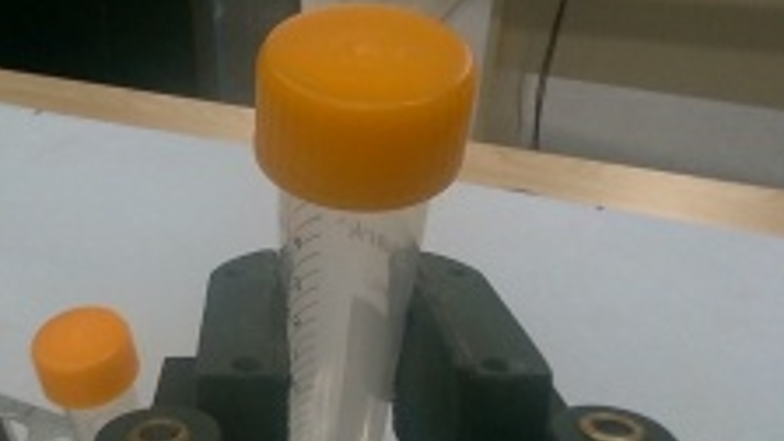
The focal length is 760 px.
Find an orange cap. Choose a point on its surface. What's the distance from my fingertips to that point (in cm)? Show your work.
Where the fingertips would meet: at (346, 369), depth ≈ 11.2 cm
Orange cap: at (365, 78), depth ≈ 6.3 cm
Forward = object depth − fingertip depth = 6.3 − 11.2 = -4.9 cm
Right of the fingertips ≈ -0.2 cm
Down from the fingertips ≈ -2.7 cm
Distance = √(forward² + right² + down²) = √((-4.9)² + (-0.2)² + (-2.7)²) = 5.6 cm
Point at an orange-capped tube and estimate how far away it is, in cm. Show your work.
Position in the image: (82, 351)
Opposite edges: (48, 398), (134, 344)
Size in pixels = √((134 − 48)² + (398 − 344)²) = 102 px
Real size ≈ 2.1 cm
Distance = focal length × real size / size in pixels = 760 × 2.1 / 102 = 15.6 cm
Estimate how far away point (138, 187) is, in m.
0.47
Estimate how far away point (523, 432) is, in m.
0.07
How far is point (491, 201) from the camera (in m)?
0.45
